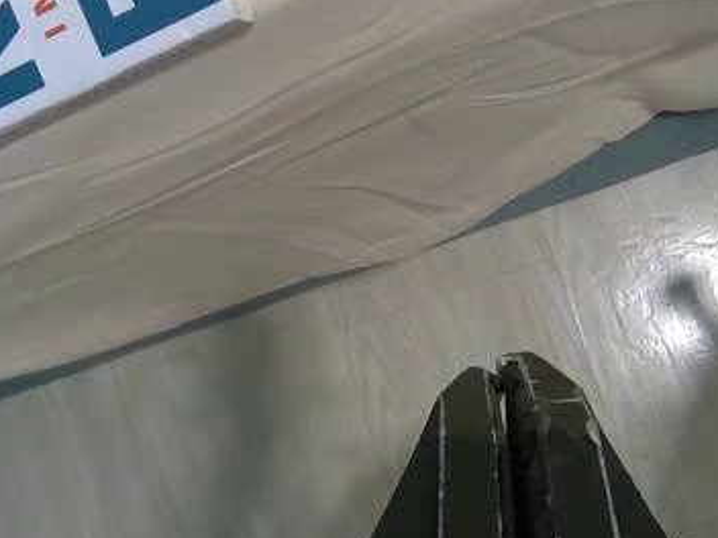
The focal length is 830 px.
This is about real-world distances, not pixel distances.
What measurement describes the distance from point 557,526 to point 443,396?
2.5cm

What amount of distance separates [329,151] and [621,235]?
37.4 centimetres

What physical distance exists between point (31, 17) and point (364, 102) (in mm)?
112

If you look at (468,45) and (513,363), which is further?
(468,45)

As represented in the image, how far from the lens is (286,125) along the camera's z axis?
31.2cm

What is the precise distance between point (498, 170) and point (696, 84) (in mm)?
110

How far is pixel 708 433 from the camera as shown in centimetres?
62.5

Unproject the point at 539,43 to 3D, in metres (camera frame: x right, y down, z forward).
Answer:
(0.065, -0.081, 0.296)

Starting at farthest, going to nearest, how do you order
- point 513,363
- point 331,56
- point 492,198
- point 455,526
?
point 492,198 → point 331,56 → point 513,363 → point 455,526

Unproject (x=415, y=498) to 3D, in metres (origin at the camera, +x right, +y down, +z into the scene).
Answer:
(0.006, 0.022, 0.079)

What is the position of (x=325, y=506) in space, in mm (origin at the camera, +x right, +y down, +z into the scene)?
(-26, 194, 681)

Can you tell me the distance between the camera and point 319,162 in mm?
350

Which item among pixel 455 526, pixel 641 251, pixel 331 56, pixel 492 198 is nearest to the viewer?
pixel 455 526

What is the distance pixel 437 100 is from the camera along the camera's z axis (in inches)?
12.62

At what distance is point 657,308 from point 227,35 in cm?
48.0

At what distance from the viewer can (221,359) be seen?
0.719 meters

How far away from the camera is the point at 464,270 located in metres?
0.672

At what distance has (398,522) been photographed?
7.7 cm

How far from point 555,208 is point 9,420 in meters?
0.511

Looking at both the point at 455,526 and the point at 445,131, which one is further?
the point at 445,131

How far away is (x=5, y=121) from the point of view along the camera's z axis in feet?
0.883

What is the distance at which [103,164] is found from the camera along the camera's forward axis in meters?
0.304

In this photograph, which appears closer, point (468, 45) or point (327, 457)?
point (468, 45)
